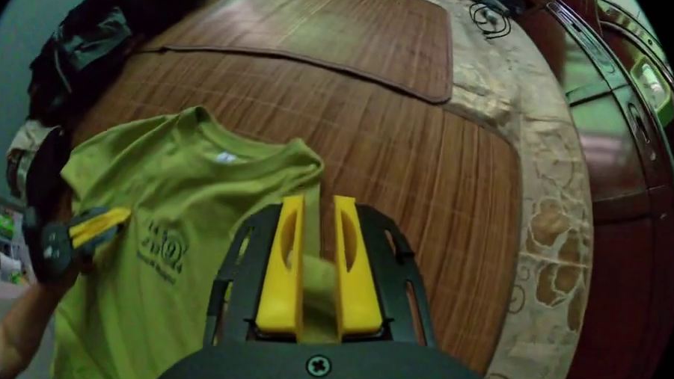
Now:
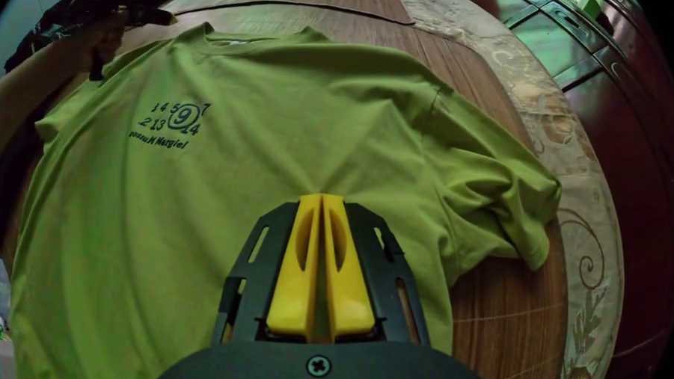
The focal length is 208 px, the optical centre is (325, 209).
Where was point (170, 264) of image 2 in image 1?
[172, 361]
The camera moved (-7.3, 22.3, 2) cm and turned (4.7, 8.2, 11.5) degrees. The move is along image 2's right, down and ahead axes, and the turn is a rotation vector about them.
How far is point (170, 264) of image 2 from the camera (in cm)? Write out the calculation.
Same point in image 1: (172, 361)
Lens distortion: too large to triangulate
Depth by eye ≈ 12.6 cm
